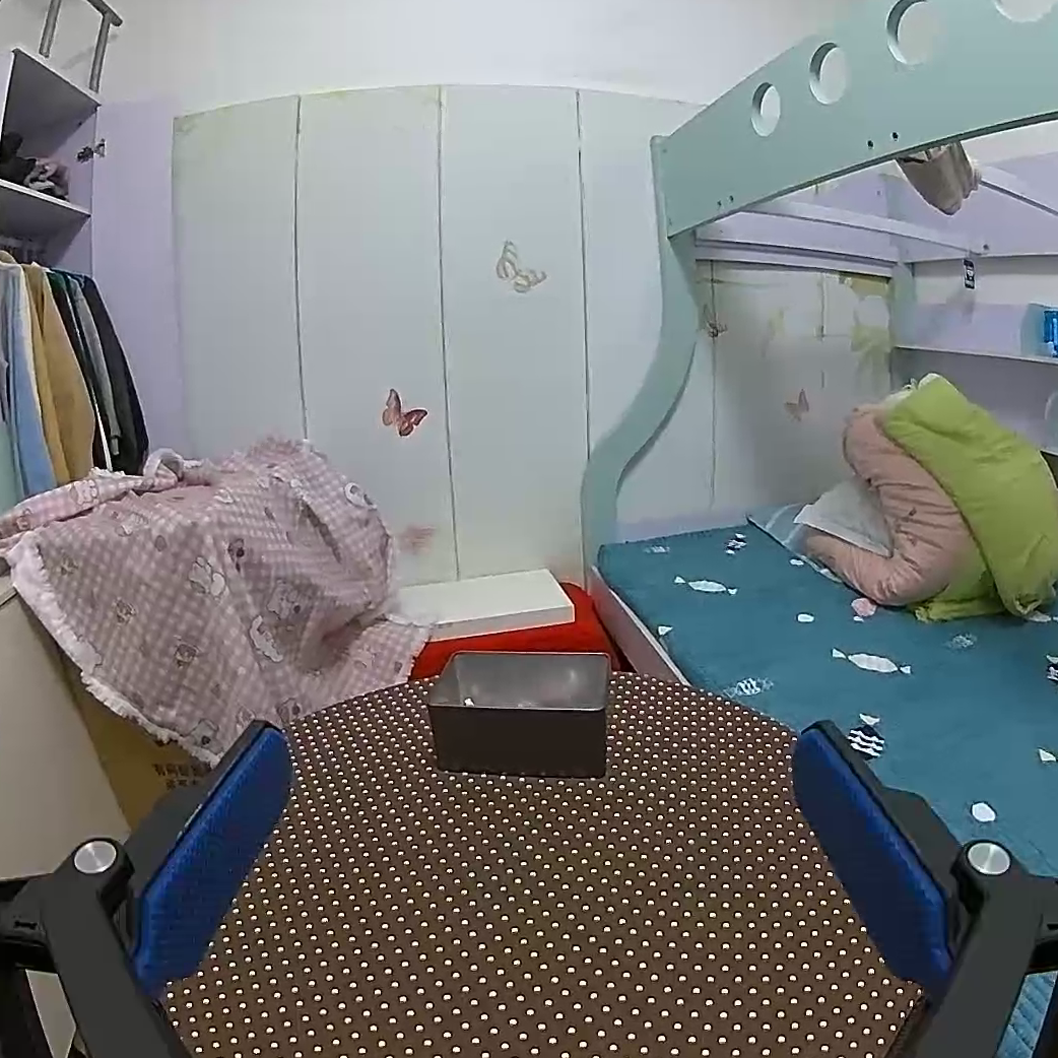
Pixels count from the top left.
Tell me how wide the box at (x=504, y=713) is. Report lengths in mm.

142 millimetres

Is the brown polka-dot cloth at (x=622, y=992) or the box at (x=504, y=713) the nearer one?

the brown polka-dot cloth

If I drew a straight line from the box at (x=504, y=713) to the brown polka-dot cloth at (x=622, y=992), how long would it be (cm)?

23.8 centimetres

